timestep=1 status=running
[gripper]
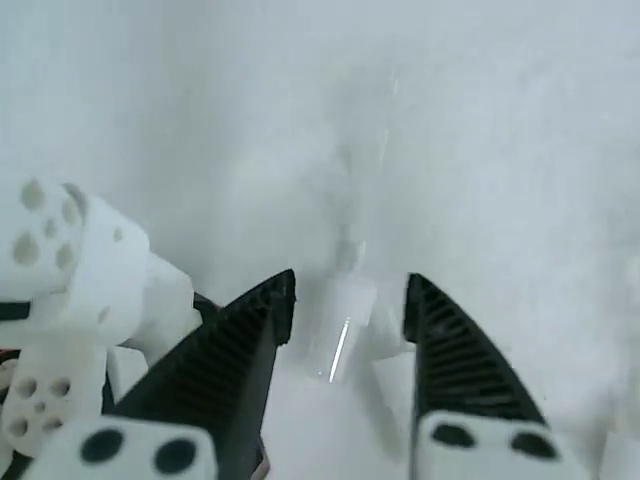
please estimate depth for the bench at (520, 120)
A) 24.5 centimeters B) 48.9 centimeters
A

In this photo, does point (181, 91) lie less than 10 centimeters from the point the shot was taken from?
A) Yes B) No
B

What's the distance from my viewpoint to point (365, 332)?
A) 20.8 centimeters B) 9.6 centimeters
A

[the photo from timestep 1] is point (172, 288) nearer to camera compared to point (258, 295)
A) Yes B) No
B

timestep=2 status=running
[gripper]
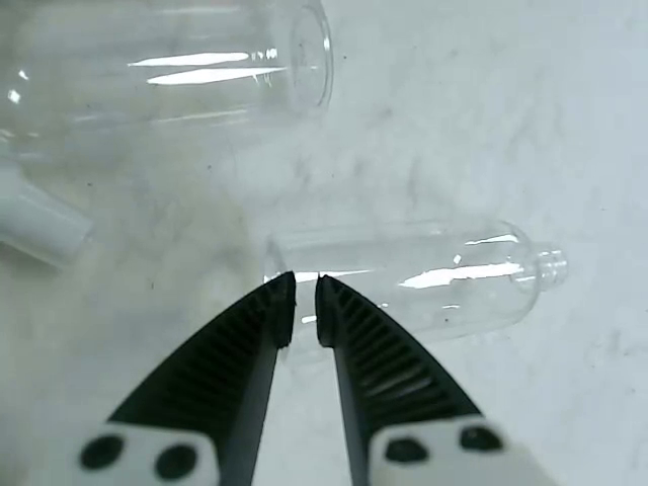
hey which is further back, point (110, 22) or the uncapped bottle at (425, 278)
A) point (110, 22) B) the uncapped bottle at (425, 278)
B

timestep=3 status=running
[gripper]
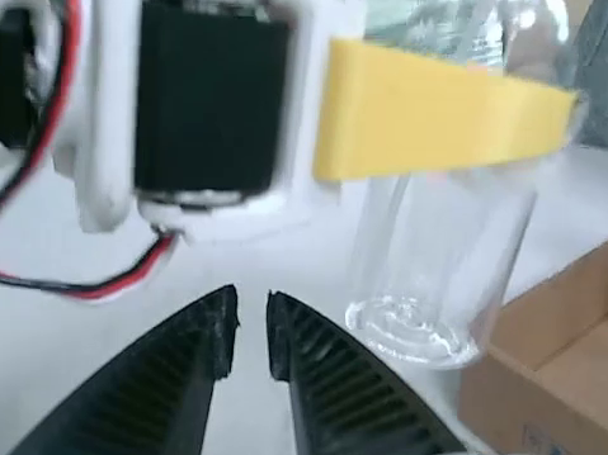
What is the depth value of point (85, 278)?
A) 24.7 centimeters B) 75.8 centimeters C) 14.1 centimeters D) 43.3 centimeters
D

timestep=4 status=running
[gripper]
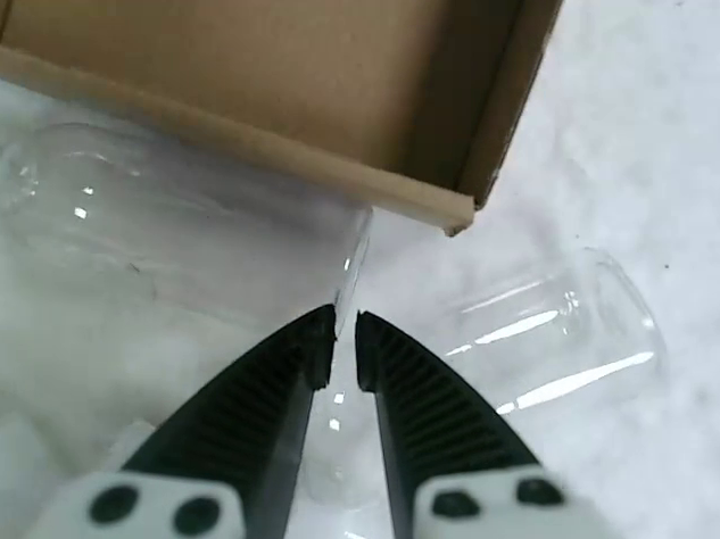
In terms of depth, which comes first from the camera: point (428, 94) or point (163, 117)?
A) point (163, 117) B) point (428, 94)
A

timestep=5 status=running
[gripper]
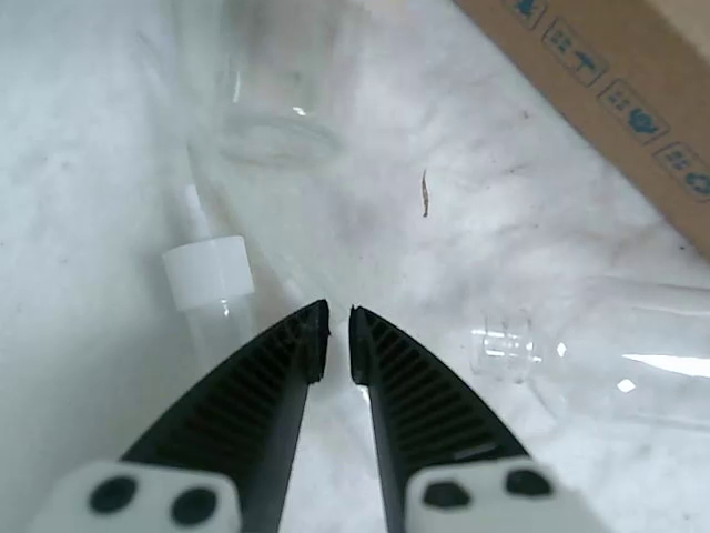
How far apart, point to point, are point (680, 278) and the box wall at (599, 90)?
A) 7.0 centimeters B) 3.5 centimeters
A

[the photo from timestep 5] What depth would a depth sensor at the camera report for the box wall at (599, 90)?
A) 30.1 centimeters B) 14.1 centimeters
B

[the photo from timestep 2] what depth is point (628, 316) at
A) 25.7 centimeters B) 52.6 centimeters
A

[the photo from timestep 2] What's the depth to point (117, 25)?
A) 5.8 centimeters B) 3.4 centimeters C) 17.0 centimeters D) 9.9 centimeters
C

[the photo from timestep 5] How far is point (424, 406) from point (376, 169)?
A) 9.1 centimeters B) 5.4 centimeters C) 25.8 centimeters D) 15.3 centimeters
A

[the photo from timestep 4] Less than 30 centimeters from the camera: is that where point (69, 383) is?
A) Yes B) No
A

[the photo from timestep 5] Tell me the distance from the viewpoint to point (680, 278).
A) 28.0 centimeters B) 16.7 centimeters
B

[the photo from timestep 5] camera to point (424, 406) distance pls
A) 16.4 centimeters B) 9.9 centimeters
B

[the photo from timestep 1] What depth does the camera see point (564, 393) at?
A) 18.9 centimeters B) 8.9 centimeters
A

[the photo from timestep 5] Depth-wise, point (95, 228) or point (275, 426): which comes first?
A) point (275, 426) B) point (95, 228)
A

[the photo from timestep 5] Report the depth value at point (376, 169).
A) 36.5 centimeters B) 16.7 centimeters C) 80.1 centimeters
B

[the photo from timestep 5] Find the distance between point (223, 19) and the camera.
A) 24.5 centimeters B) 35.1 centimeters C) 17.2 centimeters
C

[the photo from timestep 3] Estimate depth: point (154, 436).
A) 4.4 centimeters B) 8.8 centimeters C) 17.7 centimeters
B

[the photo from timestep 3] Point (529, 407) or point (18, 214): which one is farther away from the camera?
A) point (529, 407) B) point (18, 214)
B

